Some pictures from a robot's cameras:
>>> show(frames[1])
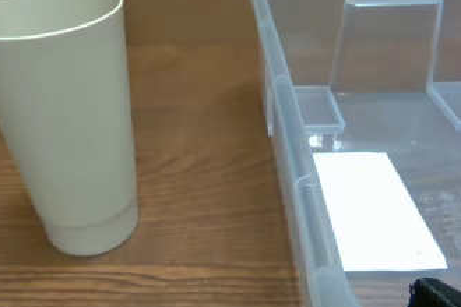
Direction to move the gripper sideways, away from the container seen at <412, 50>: left.
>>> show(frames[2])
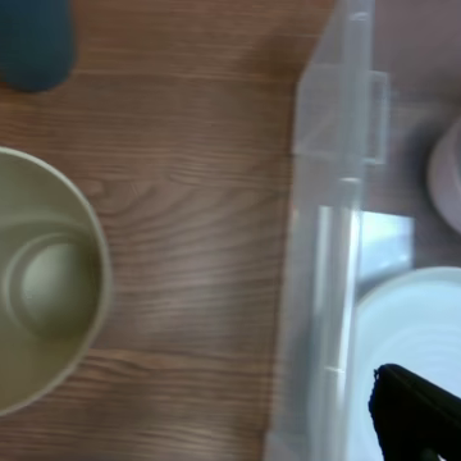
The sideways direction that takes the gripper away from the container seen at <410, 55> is left.
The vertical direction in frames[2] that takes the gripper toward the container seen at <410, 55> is up.
